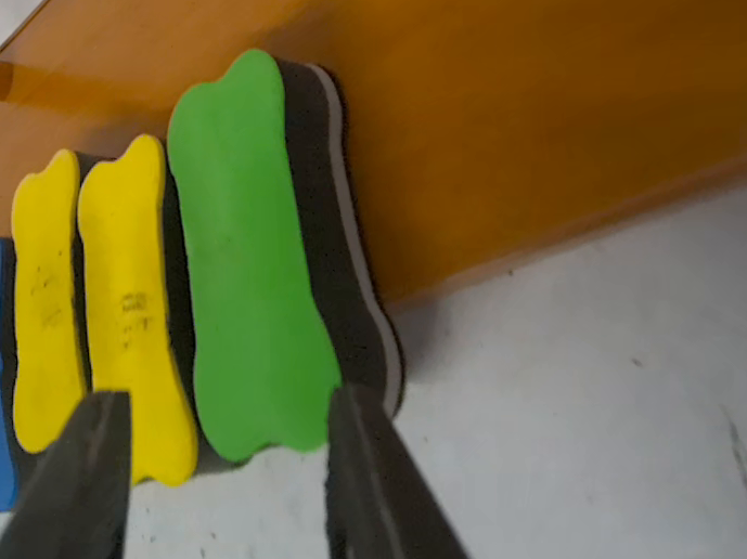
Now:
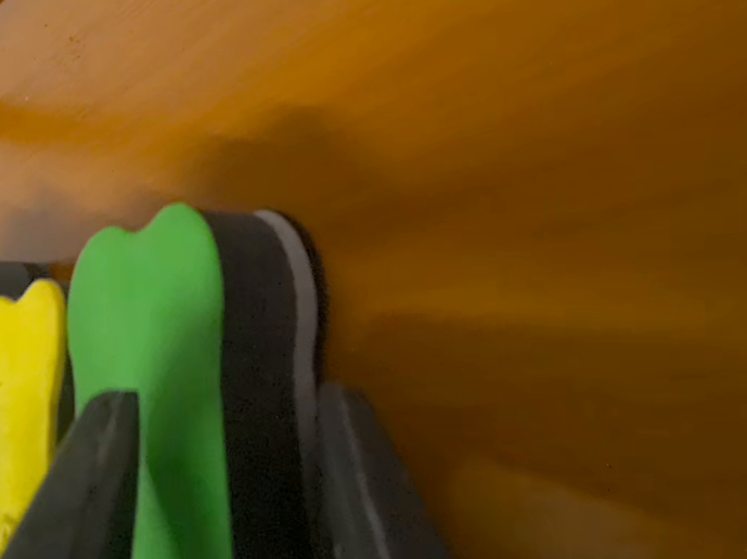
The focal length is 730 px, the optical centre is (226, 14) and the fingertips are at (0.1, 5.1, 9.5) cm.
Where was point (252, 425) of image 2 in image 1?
[308, 176]
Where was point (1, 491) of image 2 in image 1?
[120, 281]
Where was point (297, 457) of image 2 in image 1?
[335, 196]
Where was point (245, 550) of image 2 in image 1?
[310, 241]
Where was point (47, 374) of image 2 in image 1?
[152, 191]
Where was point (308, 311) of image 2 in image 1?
[336, 114]
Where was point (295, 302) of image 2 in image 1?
[328, 108]
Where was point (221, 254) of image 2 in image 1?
[276, 73]
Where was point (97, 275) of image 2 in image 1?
[189, 115]
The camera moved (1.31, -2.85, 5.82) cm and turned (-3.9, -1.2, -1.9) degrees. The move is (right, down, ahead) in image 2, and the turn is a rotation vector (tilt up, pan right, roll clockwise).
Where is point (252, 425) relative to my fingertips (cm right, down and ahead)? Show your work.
Match in image 1: (308, 176)
Lens distortion: small
Without the rotation = (308, 176) rotated by (3.9, 1.2, 1.9) degrees = (318, 128)
Parallax in y = 128 − 425 = -297 px
Pixels from centre = 128 − 14 = 114 px
Depth = (focal length × move down − pixels from centre × move ahead) / parallax = (730 × (-2.85) − 114 × 5.82) / (-297) = (-2080.5 − 663.48) / (-297) = -2743.98 / (-297) = 9.2 cm
Right of the camera ≈ 0.3 cm
Down from the camera ≈ 4.9 cm
Offset = (right, down, depth) − fingertips = (0.3, 4.9, 9.2) − (0.1, 5.1, 9.5) = (0.2, -0.2, -0.3) cm
Between the fingers? yes
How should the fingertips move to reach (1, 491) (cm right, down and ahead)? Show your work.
Match in image 1: (120, 281)
Lens distortion: small
Without the rotation = (120, 281) rotated by (3.9, 1.2, 1.9) degrees = (130, 222)
Parallax in y = 222 − 491 = -269 px
Pixels from centre = 222 − 14 = 208 px
Depth = (focal length × move down − pixels from centre × move ahead) / parallax = (730 × (-2.85) − 208 × 5.82) / (-269) = (-2080.5 − 1210.56) / (-269) = -3291.06 / (-269) = 12.2 cm
Right of the camera ≈ -3.7 cm
Down from the camera ≈ 7.5 cm
Offset = (right, down, depth) − fingertips = (-3.7, 7.5, 12.2) − (0.1, 5.1, 9.5) = (-3.8, 2.4, 2.7) cm
Between the fingers? no
